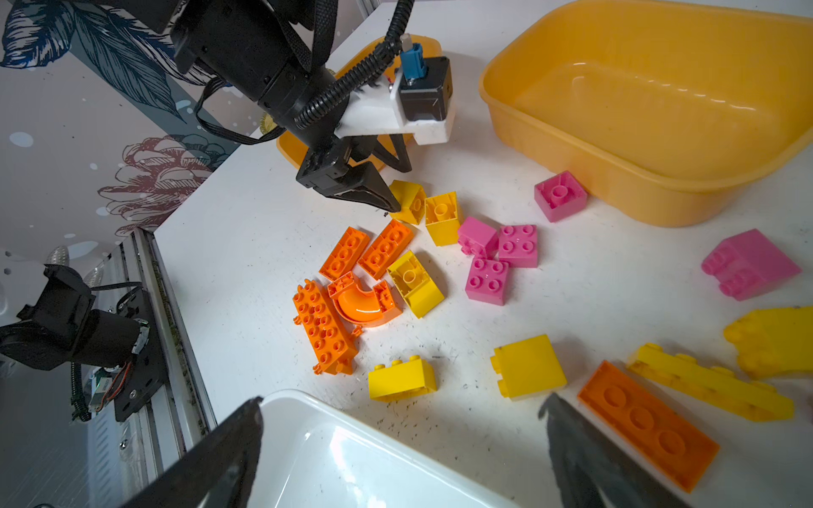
To spot the yellow tub at pixel (x=659, y=98) near the beginning of an edge-to-edge sweep of the photo, should the sweep begin at the right or left edge?
Answer:
Right
Would a block dropped immediately to the image-right of the yellow block at pixel (x=678, y=374) crowd the space between the yellow block at pixel (x=678, y=374) and the yellow brick at pixel (x=526, y=362)?
Answer:
No
Suppose a robot labels objects in order along a horizontal pass, and the yellow brick at pixel (x=526, y=362) gets a later label than the yellow block at pixel (x=678, y=374). Did it start at the right or left?
Answer:
Right
